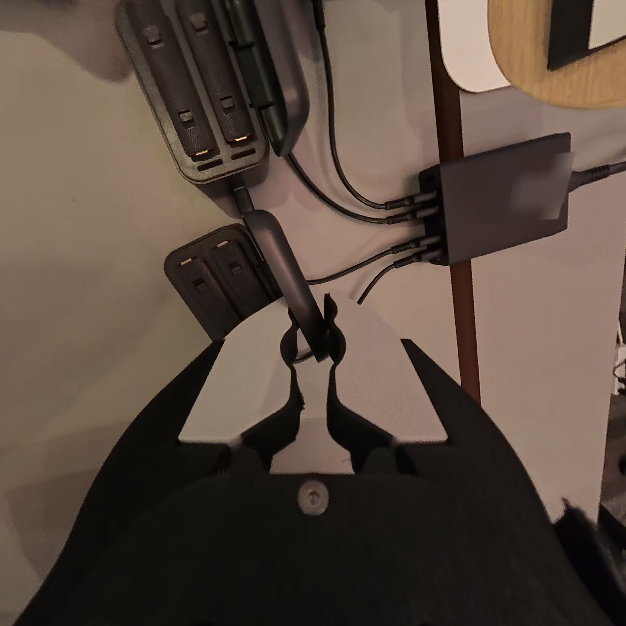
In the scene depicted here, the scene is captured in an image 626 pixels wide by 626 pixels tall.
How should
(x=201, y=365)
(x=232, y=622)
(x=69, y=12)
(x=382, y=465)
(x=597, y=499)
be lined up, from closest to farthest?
(x=232, y=622) < (x=382, y=465) < (x=201, y=365) < (x=69, y=12) < (x=597, y=499)

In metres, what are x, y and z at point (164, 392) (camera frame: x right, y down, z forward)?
(-0.043, 0.023, 0.076)

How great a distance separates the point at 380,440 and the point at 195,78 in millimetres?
163

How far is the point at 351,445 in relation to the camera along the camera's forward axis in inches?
2.86

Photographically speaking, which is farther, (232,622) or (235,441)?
(235,441)

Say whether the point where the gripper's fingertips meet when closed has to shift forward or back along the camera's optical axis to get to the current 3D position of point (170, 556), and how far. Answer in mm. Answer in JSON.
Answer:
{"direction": "back", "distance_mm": 102}

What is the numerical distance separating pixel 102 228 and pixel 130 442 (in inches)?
6.67

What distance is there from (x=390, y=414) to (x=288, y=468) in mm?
219

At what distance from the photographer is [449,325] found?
0.776ft

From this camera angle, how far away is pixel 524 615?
0.122 ft

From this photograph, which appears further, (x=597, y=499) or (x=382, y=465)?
(x=597, y=499)

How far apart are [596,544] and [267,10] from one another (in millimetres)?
398

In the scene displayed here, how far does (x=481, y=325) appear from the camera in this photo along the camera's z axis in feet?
0.793

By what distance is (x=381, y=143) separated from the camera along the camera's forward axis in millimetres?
188

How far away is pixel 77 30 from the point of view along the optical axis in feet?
0.480

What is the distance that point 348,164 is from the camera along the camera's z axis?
0.188 metres

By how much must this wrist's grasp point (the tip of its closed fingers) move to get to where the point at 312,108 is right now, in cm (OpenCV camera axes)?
(0.0, -12.8, 3.1)

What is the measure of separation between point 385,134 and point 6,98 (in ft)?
0.750

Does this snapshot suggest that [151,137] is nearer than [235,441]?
No

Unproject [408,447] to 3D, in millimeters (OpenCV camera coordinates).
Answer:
(22, 32, 62)

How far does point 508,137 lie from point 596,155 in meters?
0.086

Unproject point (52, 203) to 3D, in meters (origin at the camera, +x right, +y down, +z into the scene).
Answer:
(-0.163, -0.069, 0.165)

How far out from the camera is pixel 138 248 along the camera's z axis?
180mm

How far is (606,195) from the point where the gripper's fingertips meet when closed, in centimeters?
28.3

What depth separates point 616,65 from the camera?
0.081 meters

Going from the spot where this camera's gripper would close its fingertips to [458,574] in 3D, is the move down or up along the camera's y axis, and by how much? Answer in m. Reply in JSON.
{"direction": "down", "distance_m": 0.049}

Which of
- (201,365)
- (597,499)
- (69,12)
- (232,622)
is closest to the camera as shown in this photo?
(232,622)
